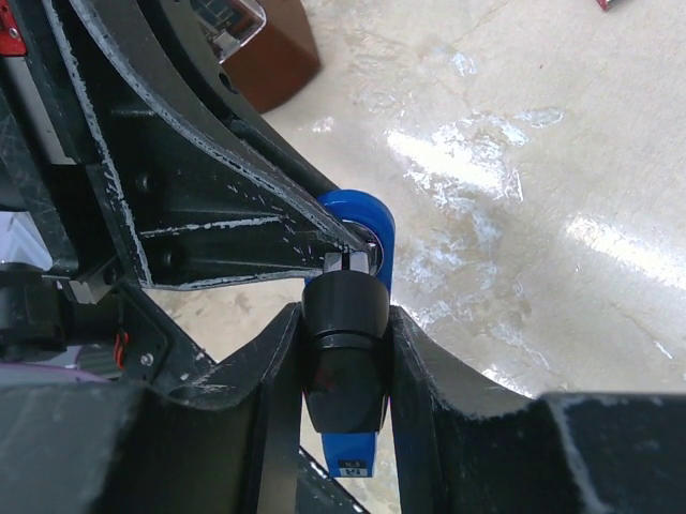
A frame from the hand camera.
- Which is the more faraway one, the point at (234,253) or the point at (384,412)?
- the point at (234,253)
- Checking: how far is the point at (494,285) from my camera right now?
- 30.3 centimeters
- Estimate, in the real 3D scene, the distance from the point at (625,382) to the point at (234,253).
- 25.3 centimeters
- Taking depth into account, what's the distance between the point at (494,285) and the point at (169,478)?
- 28.8 centimeters
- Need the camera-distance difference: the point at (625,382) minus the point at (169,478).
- 22.0 centimeters
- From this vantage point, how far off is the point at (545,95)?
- 29.5 centimeters
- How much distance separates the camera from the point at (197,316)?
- 44.2 centimeters
